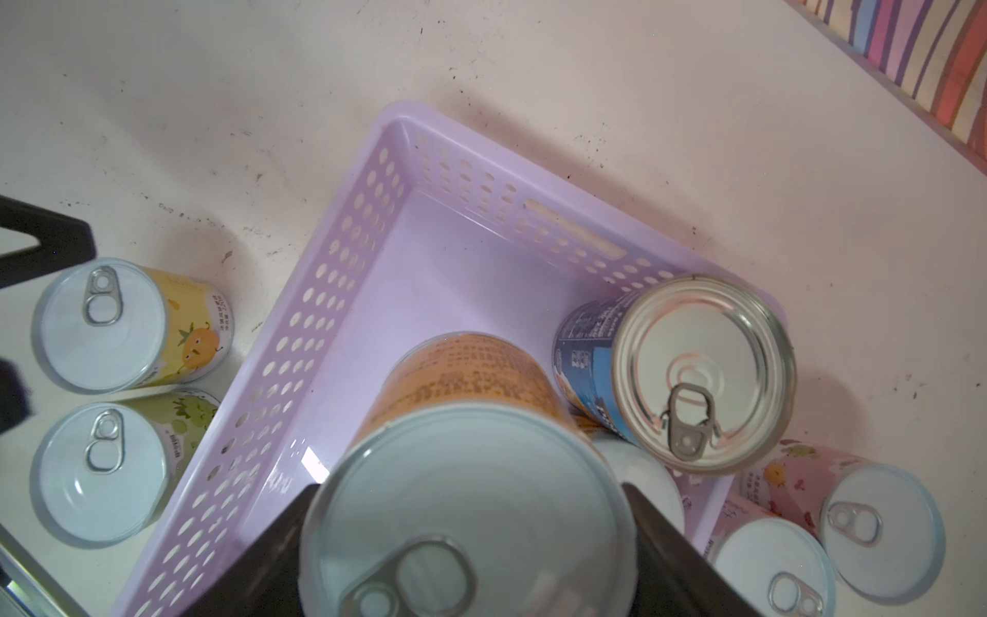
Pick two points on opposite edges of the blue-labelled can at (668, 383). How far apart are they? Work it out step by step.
True span ≈ 8.4 cm
Opposite edges: (632, 442), (732, 281)
Apparent span = sqrt((732 - 632)^2 + (442 - 281)^2) = 190 px
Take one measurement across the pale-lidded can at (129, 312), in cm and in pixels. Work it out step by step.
True span ≈ 7.0 cm
Opposite edges: (122, 260), (139, 386)
Apparent span = sqrt((139 - 122)^2 + (386 - 260)^2) = 127 px
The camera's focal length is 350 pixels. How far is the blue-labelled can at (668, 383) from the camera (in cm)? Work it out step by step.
Depth = focal length * true span / apparent span = 350 * 8.4 / 190 = 15.5 cm
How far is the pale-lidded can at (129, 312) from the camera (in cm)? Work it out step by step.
Depth = focal length * true span / apparent span = 350 * 7.0 / 127 = 19.3 cm
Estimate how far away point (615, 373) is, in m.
0.159
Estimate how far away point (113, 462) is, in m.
0.194
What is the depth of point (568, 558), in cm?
8.3
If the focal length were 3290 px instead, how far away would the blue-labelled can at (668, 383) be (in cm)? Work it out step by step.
Depth = focal length * true span / apparent span = 3290 * 8.4 / 190 = 145.5 cm
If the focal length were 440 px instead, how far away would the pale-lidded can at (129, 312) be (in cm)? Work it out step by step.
Depth = focal length * true span / apparent span = 440 * 7.0 / 127 = 24.3 cm
